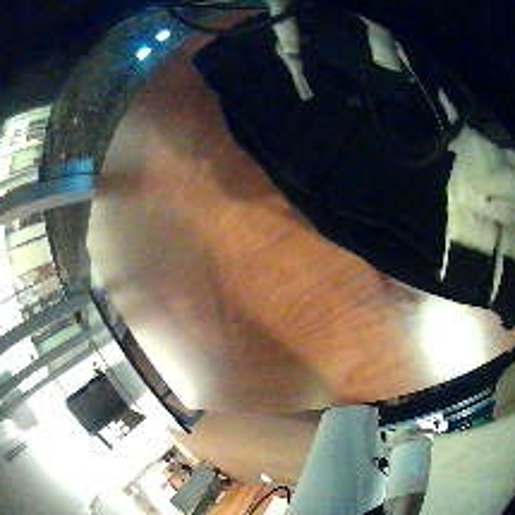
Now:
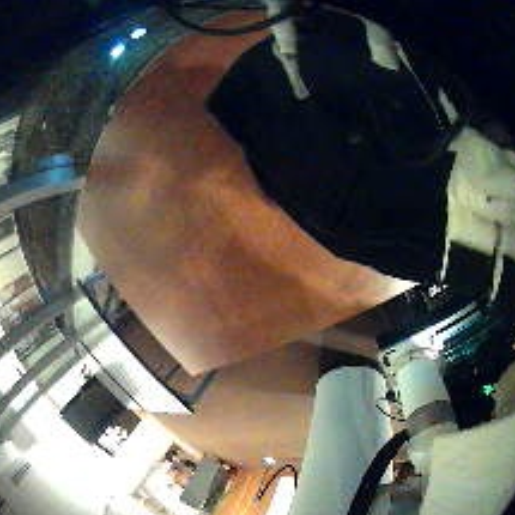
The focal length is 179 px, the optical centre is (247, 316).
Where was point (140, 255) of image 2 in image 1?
[137, 291]
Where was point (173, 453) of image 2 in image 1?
[171, 455]
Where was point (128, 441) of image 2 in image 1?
[128, 437]
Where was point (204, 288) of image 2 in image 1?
[196, 341]
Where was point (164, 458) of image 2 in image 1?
[161, 458]
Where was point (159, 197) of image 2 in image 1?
[151, 239]
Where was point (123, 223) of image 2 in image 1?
[122, 256]
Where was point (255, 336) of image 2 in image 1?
[244, 395]
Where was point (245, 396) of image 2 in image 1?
[247, 414]
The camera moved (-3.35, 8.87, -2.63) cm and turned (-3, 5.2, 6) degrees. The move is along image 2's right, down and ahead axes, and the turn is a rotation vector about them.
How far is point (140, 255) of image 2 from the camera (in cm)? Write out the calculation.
Match in image 1: (137, 291)
Lens distortion: too large to triangulate
Estimated depth ≈ 33.8 cm
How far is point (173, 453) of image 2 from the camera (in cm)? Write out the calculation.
Match in image 1: (171, 455)
Lens distortion: too large to triangulate
Estimated depth ≈ 622.5 cm
